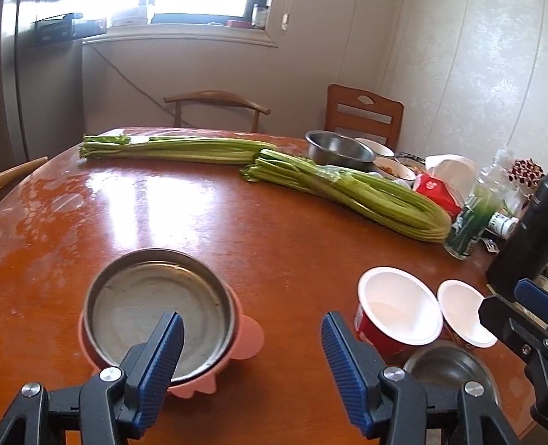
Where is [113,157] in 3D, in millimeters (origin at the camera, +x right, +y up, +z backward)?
(-330, 140, -527)

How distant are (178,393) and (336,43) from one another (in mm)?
1531

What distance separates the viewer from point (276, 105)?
54.03 inches

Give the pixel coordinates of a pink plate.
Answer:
[246, 339]

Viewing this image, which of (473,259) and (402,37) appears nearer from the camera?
(473,259)

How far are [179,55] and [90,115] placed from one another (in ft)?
1.71

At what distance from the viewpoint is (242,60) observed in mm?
1207

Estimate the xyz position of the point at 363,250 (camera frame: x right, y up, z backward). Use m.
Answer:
(0.140, -0.042, -0.438)

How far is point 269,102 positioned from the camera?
1359 mm

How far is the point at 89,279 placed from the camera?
0.938 ft

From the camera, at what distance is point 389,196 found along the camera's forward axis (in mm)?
507

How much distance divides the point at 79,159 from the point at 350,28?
1.36 metres

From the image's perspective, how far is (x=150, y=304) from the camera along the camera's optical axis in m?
0.25

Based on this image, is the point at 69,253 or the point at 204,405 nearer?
the point at 204,405

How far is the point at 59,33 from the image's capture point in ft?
1.84

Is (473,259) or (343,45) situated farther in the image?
(343,45)

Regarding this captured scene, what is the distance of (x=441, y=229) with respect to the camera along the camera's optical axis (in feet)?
1.54

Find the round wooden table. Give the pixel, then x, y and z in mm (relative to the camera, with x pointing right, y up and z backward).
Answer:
[258,233], at (-22, -16, -420)

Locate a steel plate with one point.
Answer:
(157,313)

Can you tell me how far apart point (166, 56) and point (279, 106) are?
23.85 inches
